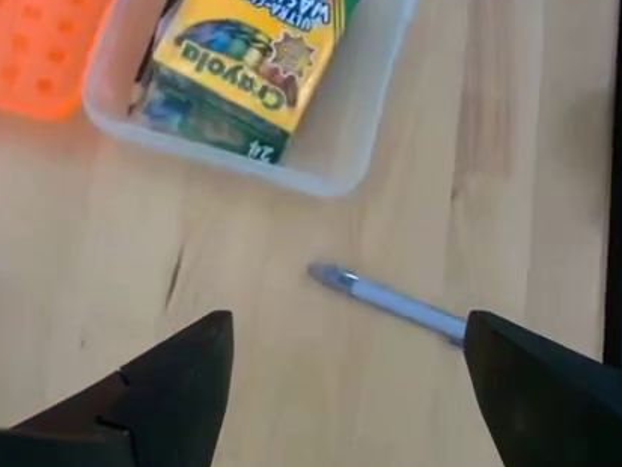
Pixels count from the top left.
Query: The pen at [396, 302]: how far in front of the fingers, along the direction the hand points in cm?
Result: roughly 12.5 cm
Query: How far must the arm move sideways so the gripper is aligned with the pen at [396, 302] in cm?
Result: 3.7 cm right
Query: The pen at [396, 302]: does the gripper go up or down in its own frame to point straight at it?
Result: down
